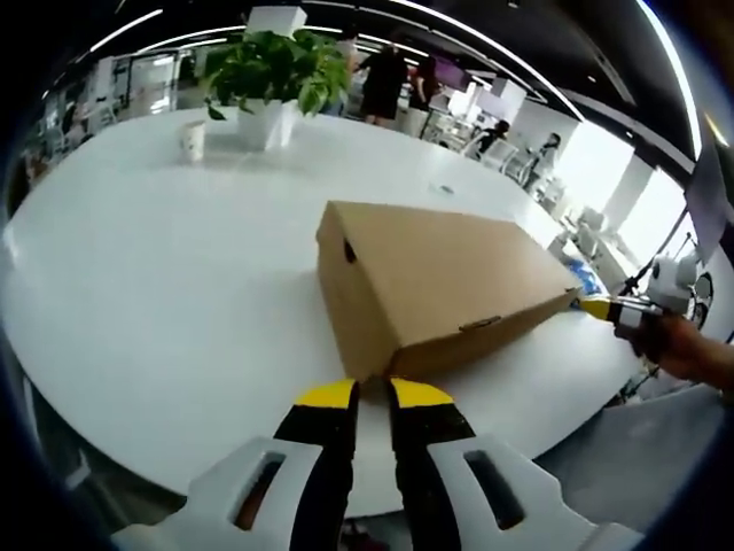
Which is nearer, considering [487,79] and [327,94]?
[327,94]

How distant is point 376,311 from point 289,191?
1.062ft

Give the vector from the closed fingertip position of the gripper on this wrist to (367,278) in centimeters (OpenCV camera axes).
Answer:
(-0.2, -4.8, 2.2)

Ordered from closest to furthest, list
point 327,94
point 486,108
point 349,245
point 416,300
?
point 416,300, point 349,245, point 327,94, point 486,108

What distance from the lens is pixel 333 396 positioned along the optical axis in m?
0.09

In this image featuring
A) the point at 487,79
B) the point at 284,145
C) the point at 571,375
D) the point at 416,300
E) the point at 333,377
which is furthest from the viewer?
the point at 487,79

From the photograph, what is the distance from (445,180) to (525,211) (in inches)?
14.72

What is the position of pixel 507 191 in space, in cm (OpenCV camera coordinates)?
(56.3, -35.5, 88.6)

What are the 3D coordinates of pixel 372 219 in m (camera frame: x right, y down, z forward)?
(-0.003, -0.045, 0.199)

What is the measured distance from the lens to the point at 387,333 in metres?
0.12

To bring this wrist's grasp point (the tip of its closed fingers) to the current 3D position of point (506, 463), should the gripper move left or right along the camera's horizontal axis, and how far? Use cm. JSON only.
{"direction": "right", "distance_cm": 4.0}

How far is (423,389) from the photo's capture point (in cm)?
9.6

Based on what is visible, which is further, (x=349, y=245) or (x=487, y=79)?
(x=487, y=79)

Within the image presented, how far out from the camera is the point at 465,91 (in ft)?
8.21

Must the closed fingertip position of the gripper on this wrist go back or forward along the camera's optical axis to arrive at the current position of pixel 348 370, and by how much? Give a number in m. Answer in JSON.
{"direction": "forward", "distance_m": 0.067}

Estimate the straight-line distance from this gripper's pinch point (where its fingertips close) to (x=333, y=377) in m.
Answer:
0.09

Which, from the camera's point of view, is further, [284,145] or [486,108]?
[486,108]

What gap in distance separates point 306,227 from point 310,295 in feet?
0.38

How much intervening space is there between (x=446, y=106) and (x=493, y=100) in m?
1.01

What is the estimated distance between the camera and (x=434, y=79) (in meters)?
2.11

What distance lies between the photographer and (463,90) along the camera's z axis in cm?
248.8

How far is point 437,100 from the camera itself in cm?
268.8

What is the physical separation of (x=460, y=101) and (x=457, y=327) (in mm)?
4970

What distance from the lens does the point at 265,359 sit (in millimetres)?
187

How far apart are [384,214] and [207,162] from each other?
441 mm

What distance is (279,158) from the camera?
45.6cm

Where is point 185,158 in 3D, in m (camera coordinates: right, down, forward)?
(-0.412, -0.249, 0.359)
